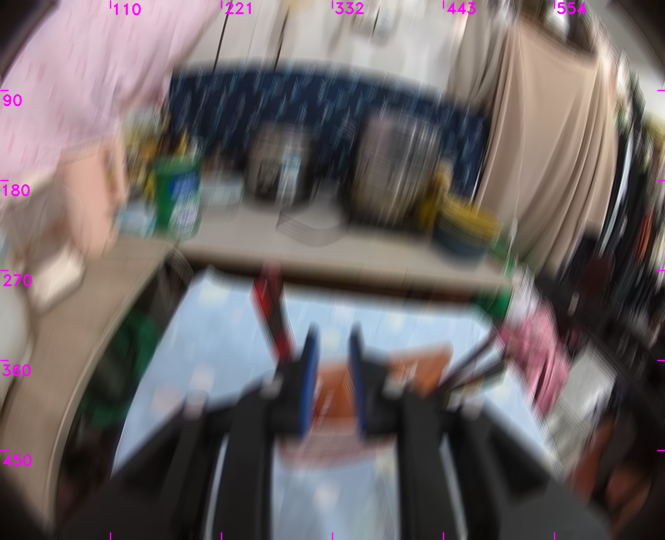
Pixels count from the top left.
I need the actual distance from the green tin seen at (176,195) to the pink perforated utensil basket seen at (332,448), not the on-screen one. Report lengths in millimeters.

592 mm.

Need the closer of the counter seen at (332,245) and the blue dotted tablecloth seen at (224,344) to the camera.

The blue dotted tablecloth.

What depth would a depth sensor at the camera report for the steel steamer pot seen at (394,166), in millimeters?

683 mm.

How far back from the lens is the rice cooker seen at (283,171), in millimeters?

742 mm.

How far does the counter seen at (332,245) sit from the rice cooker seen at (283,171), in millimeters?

296 mm.

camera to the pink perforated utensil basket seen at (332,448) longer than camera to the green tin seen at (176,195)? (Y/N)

N.

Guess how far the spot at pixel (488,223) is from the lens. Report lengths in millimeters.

772 mm.

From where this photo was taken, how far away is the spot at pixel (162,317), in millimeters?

599 mm.

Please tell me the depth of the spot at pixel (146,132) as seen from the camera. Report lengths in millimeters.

706 mm.

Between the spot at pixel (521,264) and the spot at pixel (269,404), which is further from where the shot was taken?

The spot at pixel (521,264).

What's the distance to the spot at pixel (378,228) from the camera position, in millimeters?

783 mm.

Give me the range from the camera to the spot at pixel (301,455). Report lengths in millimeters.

224 mm.

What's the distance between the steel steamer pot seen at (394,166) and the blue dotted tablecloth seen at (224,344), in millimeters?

629 mm.

